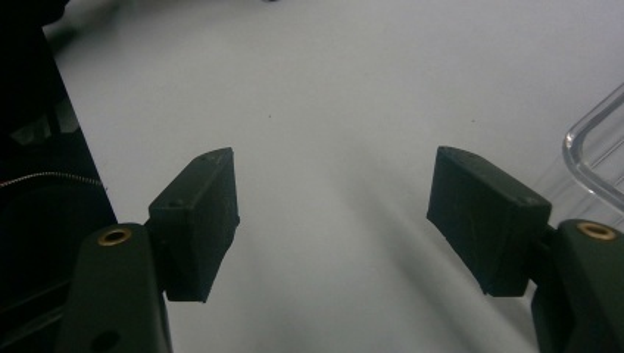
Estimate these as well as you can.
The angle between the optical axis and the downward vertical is 29°.
